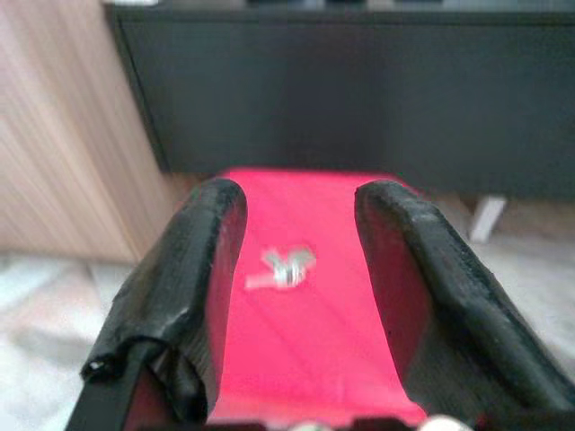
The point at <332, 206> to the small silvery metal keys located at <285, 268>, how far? Around 10.0 centimetres, point to point.
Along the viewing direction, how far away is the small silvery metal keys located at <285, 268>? 32.5 centimetres from the camera.
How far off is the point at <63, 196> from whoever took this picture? It's 64.1 centimetres away.
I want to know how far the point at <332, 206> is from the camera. I'd say 39.0 centimetres.
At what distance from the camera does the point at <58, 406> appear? Close to 67.4 centimetres.
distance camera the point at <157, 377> The depth is 6.3 centimetres.
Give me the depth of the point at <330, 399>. It's about 24.3 centimetres away.
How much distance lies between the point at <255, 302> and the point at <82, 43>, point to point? Just about 50.6 centimetres.
